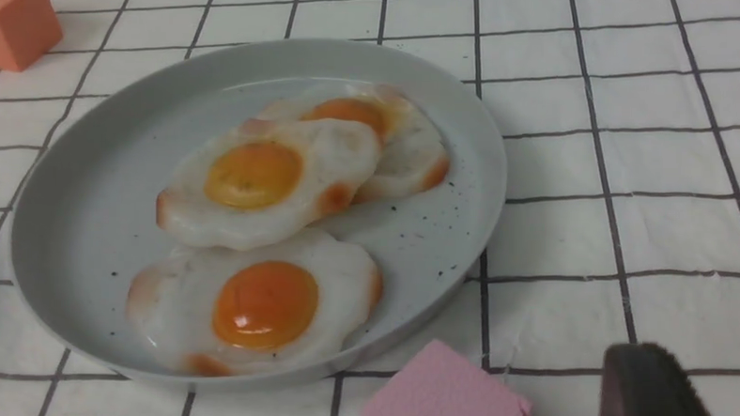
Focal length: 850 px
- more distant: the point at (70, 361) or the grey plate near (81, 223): The grey plate near (81, 223)
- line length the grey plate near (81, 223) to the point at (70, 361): 67 millimeters
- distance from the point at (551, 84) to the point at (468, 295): 129 millimeters
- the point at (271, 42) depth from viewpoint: 392 millimeters
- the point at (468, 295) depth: 298 millimeters
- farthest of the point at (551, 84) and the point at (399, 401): The point at (551, 84)
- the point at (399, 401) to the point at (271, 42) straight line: 213 millimeters
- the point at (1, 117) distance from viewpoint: 406 millimeters
